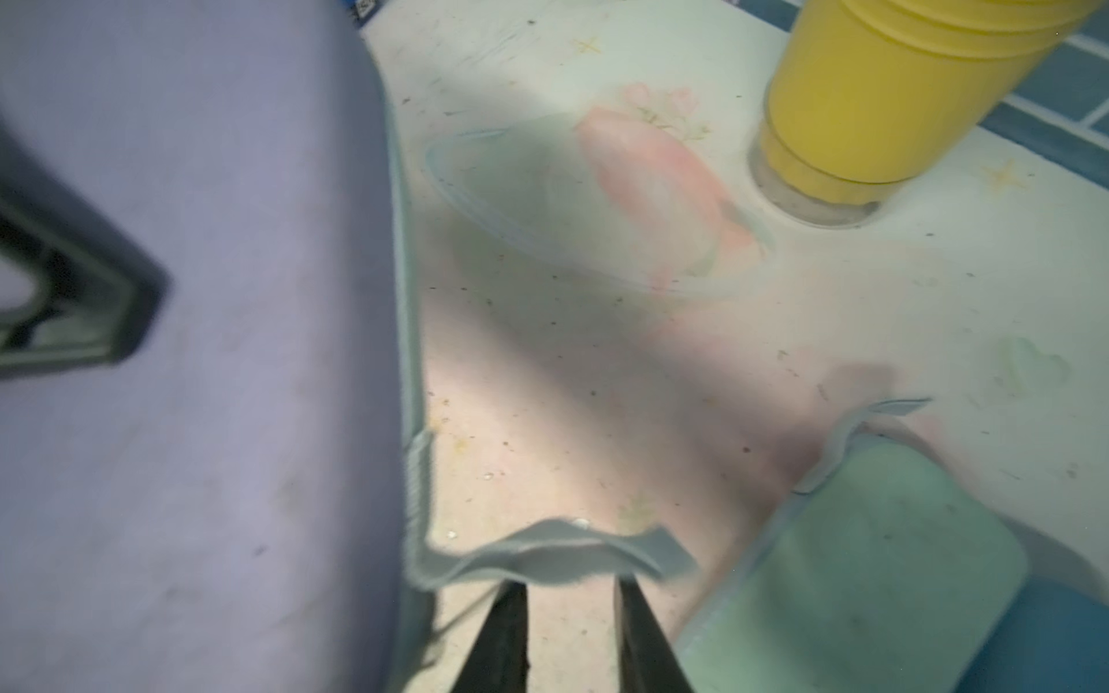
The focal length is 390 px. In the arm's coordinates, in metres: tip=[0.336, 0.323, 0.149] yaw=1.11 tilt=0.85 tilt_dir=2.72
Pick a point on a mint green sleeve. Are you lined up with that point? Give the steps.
Mint green sleeve: pixel (870, 570)
Going straight down, the gripper lands at: (571, 551)
Offset right in the picture ~ 0.135 m
Offset up in the picture ~ -0.004 m
Picture right, in the arm's axes = (cos(yaw), sin(yaw)) = (cos(1.11), sin(1.11)) = (0.445, 0.896)
Picture up, in the arm's axes = (-sin(yaw), cos(yaw)) = (-0.896, 0.445)
Move = offset right * picture right + offset up * picture up = 0.135 * (0.445, 0.896) + (-0.004) * (-0.896, 0.445) = (0.064, 0.119) m
Goal = tip + move = (0.336, 0.323) + (0.064, 0.119) = (0.400, 0.442) m
Length of the move = sqrt(0.064**2 + 0.119**2) = 0.135 m
Lined up (within 0.02 m)? 0.135 >= 0.02, so no
